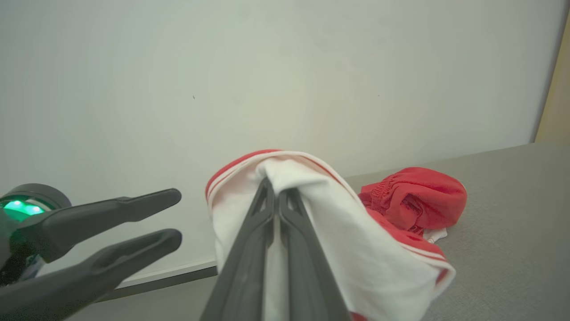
What's the distance to the spot at pixel (342, 14) from the camera position, in inches? Round it.
21

Which object has the greater depth, the spot at pixel (484, 178) or the spot at pixel (506, 102)?
spot at pixel (506, 102)

Looking at this photo, would you say the spot at pixel (107, 148) is nearer to the camera than the spot at pixel (469, 272)? (Y/N)
N

What distance is the spot at pixel (119, 76) from the camera at, in inches? Round it.
19

